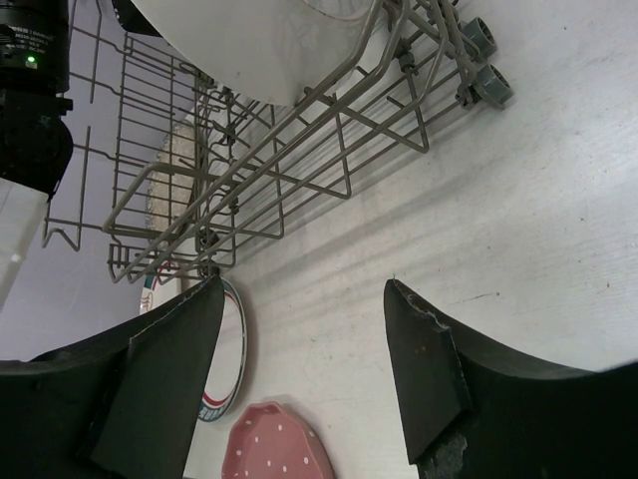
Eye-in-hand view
Question: What's the left-right separation from the fingertips to the pink scalloped plate near (273,444)? (Unit: centimeters)
Answer: 4.5 centimetres left, approximately.

Question: What's the approach-axis offset to the white plate near (269,49) from the fingertips? (Unit: centimeters)
Answer: It's 12.0 centimetres.

Question: how far left-right is the white plate near (269,49) relative to the hand
(Unit: centimeters)
Answer: Around 2.0 centimetres left.

Question: Along the gripper's pointing direction, would the pink scalloped plate near (273,444) lie beyond a 3 centimetres advance? Answer yes or no.
Answer: no

